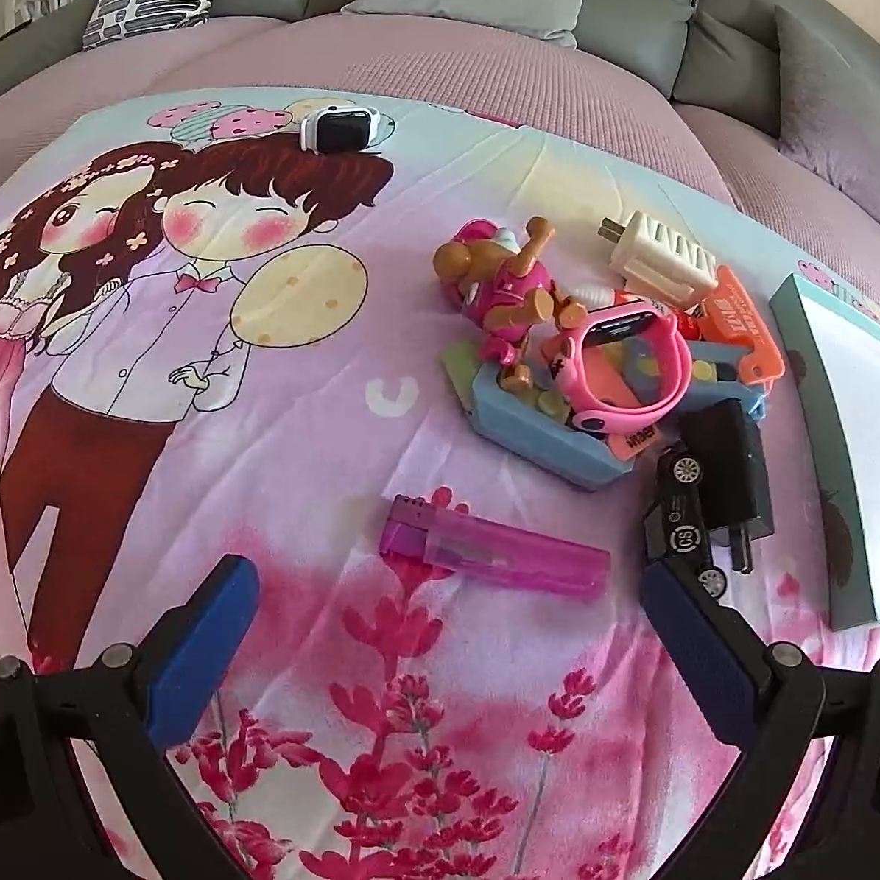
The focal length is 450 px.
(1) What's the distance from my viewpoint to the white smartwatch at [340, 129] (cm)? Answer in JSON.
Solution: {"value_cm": 24.0}
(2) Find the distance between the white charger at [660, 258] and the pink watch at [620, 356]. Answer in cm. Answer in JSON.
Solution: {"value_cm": 5.8}
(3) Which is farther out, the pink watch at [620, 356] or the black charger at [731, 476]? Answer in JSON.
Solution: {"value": "pink watch"}
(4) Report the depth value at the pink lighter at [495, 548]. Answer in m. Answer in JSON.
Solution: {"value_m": 0.143}
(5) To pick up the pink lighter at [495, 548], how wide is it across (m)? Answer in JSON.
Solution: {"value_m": 0.020}
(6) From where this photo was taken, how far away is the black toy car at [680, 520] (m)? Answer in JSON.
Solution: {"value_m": 0.143}
